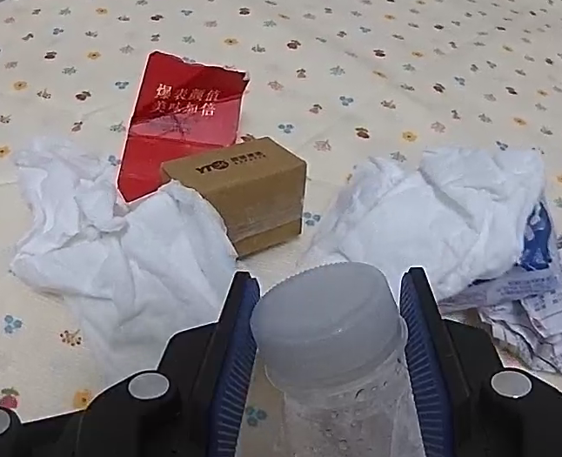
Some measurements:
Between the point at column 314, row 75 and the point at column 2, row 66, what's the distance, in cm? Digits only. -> 17.8
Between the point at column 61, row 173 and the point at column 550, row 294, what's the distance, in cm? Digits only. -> 17.3
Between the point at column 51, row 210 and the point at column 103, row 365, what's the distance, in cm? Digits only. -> 5.3
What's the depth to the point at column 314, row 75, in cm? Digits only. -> 28.6
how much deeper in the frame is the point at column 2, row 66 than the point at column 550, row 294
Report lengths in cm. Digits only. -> 9.3
